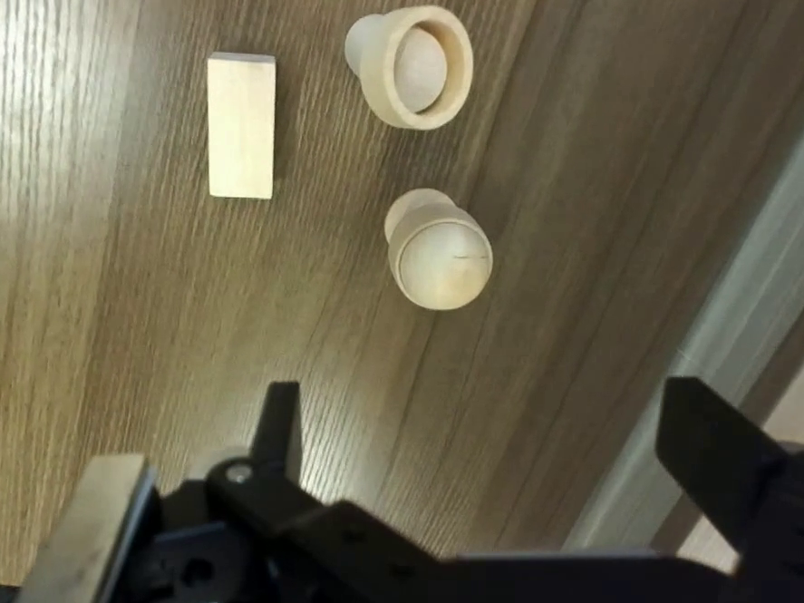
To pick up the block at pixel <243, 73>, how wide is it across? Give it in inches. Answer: 1.1 inches
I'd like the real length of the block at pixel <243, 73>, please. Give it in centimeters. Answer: 6.3 centimeters
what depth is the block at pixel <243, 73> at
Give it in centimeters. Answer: 28.9 centimeters
